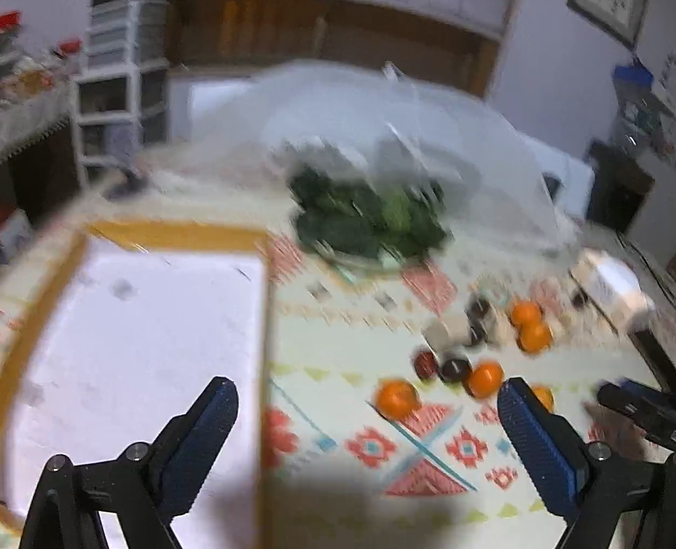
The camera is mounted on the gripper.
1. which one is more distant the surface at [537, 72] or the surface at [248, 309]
the surface at [537, 72]
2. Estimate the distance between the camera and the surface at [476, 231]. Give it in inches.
approx. 19.2 inches
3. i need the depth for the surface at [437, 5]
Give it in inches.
approx. 38.9 inches
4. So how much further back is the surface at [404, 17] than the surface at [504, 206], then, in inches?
approx. 25.2 inches
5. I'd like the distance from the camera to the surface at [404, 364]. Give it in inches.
approx. 11.2 inches
